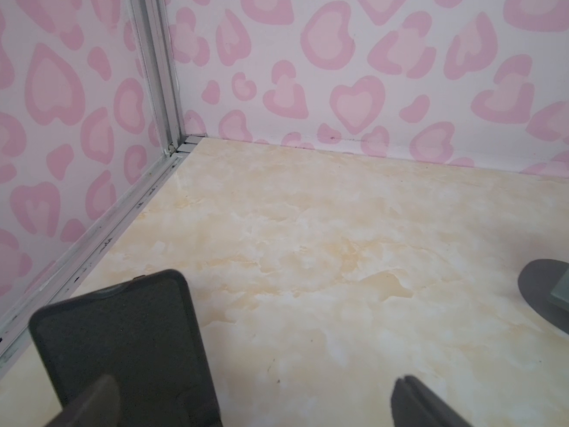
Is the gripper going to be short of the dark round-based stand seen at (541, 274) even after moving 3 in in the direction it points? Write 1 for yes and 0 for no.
1
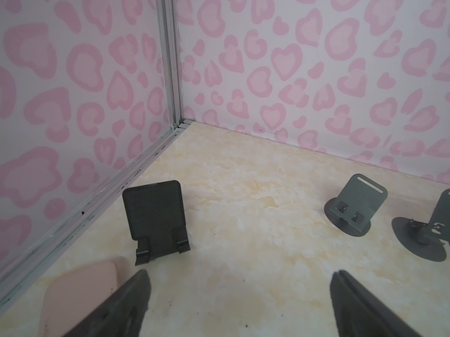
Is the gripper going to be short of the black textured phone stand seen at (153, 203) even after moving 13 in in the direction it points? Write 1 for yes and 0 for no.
0
